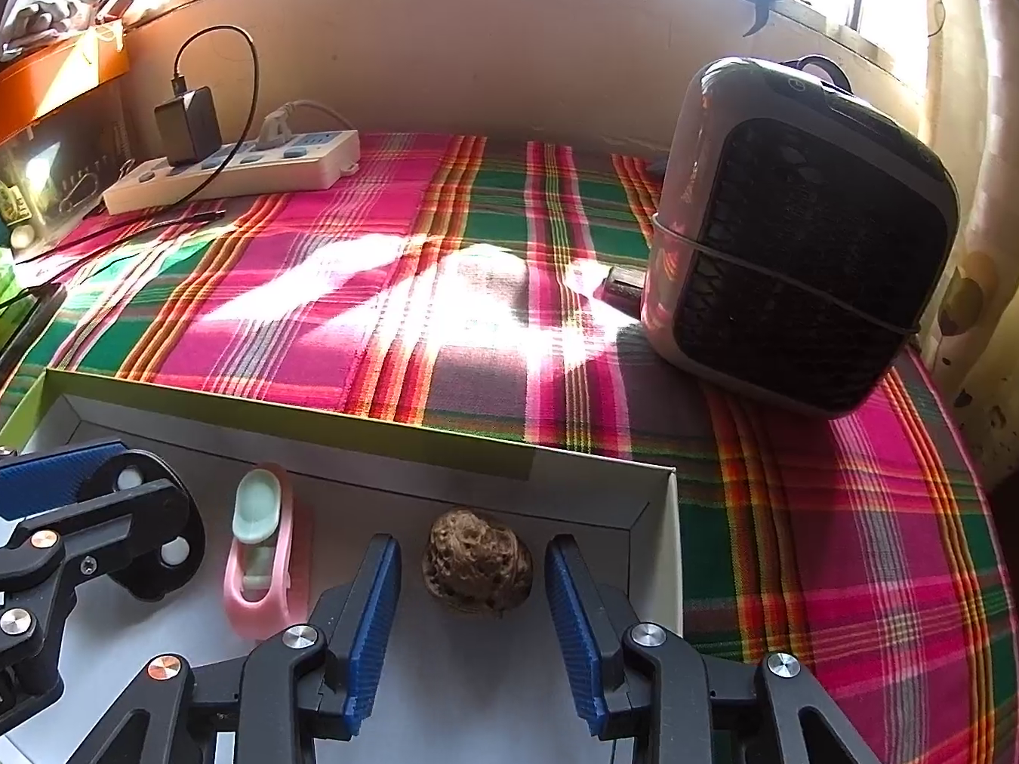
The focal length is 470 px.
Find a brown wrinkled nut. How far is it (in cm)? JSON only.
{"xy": [478, 566], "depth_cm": 10.5}
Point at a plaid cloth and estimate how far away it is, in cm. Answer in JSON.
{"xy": [432, 291], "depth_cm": 21.5}
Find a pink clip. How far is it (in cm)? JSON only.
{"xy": [260, 617], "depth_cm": 10.3}
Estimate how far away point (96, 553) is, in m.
0.084
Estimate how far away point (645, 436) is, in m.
0.165
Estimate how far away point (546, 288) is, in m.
0.215
